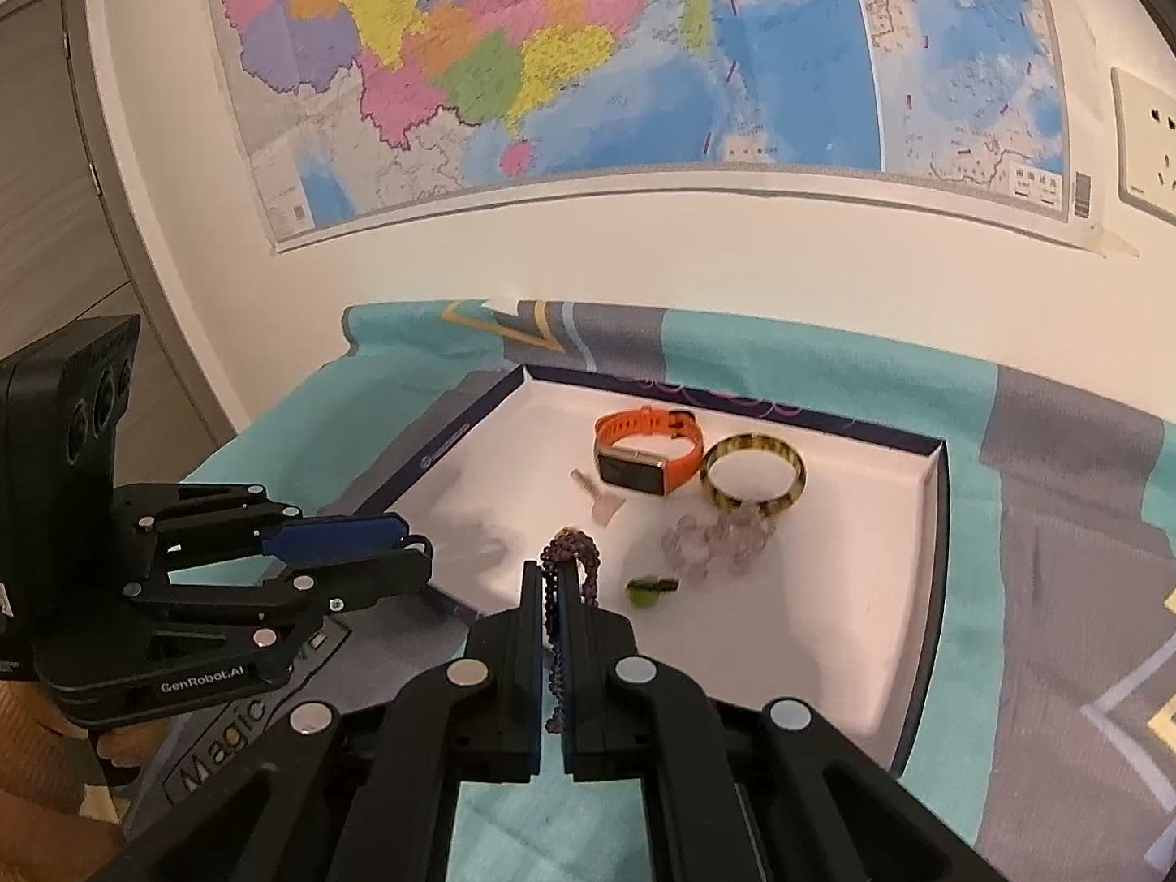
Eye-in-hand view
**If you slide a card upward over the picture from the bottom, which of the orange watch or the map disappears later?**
the map

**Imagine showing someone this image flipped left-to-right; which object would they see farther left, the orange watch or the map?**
the orange watch

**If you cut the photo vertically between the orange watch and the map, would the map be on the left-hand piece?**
yes

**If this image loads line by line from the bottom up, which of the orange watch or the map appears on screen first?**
the orange watch

